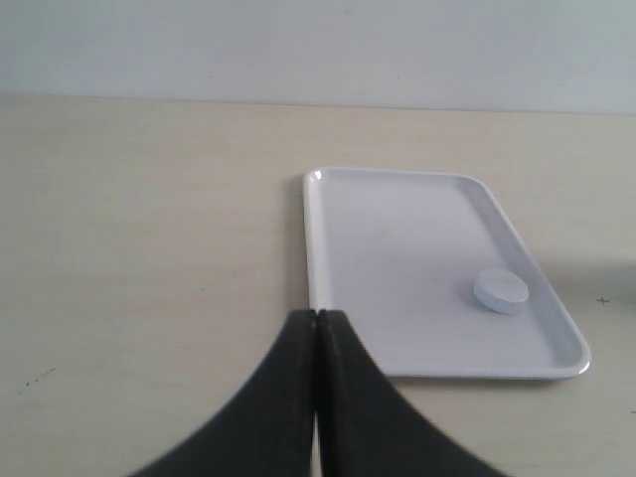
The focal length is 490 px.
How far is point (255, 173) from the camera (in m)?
0.501
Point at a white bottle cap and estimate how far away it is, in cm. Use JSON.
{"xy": [498, 287], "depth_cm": 37.2}
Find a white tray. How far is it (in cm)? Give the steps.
Location: (400, 242)
Endpoints: (308, 270), (543, 276)
Size in the image = sqrt((543 - 308)^2 + (276 - 270)^2) = 235 px
True size: about 19.2 cm
Depth = focal length * true size / size in the image = 490 * 19.2 / 235 = 40.0 cm
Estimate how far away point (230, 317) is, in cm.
33.9
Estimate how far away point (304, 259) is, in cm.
39.6
